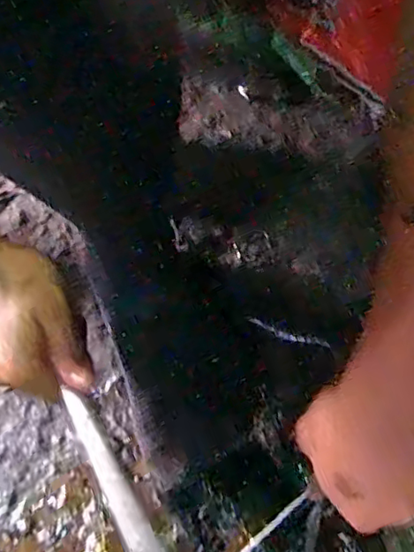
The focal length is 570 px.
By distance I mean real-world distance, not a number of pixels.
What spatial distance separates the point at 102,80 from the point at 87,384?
299 millimetres

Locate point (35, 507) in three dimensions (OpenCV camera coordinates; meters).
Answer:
(-0.136, 0.183, 0.490)

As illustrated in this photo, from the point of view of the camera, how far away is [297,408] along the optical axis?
49.4 cm

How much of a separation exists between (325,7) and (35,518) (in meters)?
0.48

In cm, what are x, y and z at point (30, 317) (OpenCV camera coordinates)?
(-10.9, 2.4, 36.9)

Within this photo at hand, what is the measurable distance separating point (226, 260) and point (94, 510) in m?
0.23

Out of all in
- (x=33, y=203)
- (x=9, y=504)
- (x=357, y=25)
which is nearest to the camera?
(x=357, y=25)

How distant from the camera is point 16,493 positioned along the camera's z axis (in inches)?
19.58

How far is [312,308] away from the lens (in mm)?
525

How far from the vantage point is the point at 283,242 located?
53.8 centimetres

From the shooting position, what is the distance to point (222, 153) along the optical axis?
21.31 inches

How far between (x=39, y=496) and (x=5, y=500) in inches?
1.09

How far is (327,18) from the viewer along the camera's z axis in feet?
1.52

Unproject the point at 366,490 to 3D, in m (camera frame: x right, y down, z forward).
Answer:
(0.093, 0.122, 0.339)

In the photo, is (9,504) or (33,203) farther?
(33,203)

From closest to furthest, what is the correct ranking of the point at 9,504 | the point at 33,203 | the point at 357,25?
the point at 357,25
the point at 9,504
the point at 33,203

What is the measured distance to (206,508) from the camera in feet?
1.34

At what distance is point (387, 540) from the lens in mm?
433

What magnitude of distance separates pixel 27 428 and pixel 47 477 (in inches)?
1.81

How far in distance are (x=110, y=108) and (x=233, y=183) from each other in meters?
0.14

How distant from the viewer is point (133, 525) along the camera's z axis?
46.7cm

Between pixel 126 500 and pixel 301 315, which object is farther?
pixel 301 315

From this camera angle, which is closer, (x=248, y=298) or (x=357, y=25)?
(x=357, y=25)
